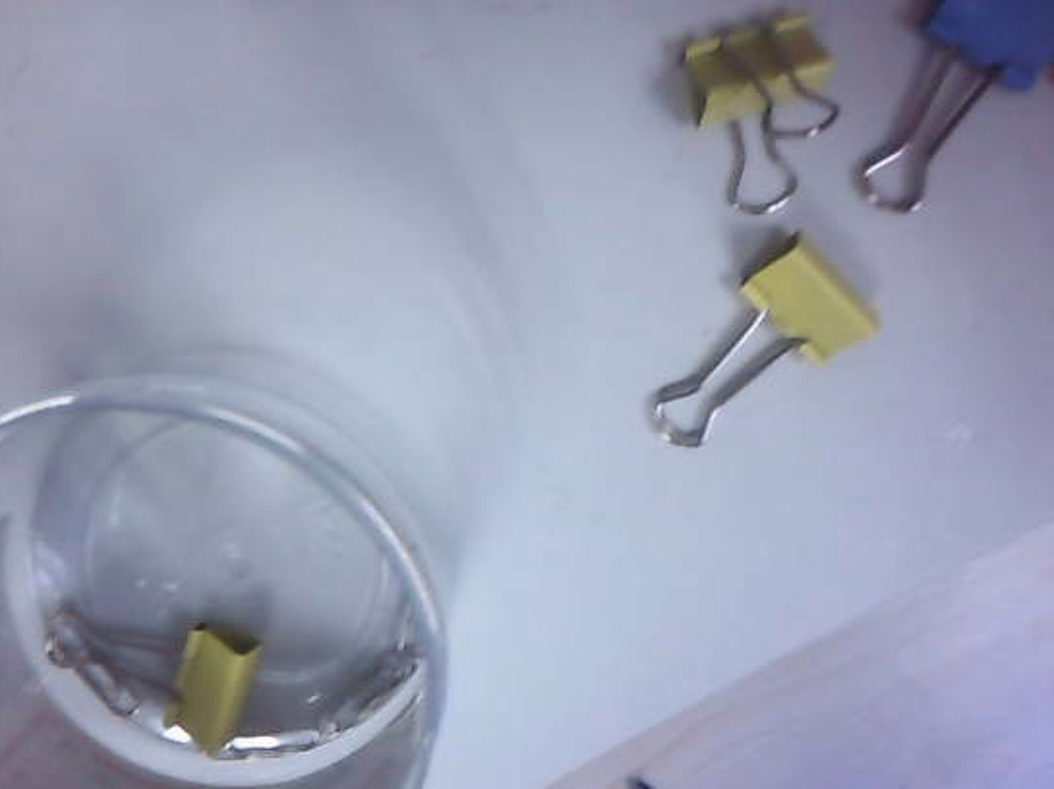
**Ignore everything else; how wide is the yellow clip at (217, 662) (cm)?**
1.7 cm

**Tell me how far into the scene the yellow clip at (217, 662) sits, measured from the camera. Give it in cm.**
20.2 cm

